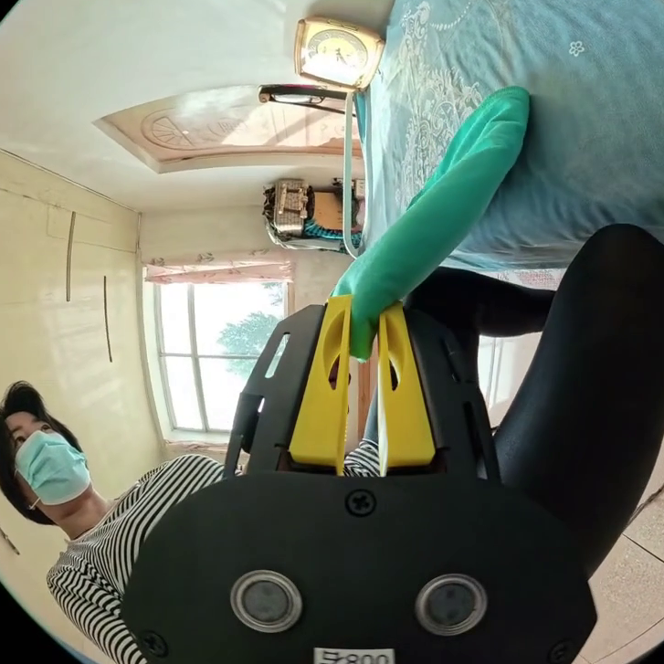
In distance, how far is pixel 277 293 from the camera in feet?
10.670

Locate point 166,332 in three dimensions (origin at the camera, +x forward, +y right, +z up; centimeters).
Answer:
(335.9, -243.5, -6.1)

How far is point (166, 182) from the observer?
2.010 meters

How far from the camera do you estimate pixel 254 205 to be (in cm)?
285.1

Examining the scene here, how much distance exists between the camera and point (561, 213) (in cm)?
19.0

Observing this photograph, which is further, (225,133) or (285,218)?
(285,218)

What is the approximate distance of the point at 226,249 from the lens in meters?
2.943

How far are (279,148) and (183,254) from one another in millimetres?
1938

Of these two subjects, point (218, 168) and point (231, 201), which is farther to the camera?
point (231, 201)

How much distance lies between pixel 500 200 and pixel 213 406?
13.567 ft

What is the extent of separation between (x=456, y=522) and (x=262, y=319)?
343.5 centimetres

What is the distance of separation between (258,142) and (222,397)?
329.1cm

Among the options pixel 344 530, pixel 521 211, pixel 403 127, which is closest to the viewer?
pixel 344 530

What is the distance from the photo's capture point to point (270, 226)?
7.841ft

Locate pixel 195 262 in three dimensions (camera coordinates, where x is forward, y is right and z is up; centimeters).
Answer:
(293.1, -174.2, 83.5)

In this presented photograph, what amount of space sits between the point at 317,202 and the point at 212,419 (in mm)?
3408

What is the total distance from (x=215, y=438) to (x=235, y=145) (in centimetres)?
371.8

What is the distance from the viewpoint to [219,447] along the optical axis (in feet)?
10.600

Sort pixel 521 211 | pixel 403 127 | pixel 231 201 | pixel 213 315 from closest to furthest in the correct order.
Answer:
pixel 521 211
pixel 403 127
pixel 231 201
pixel 213 315

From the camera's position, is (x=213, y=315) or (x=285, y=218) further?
(x=213, y=315)

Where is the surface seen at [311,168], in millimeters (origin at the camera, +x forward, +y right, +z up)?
(1993, -206, 1444)

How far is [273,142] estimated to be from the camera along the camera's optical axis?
1.683 metres

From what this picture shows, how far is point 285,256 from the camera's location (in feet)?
9.768
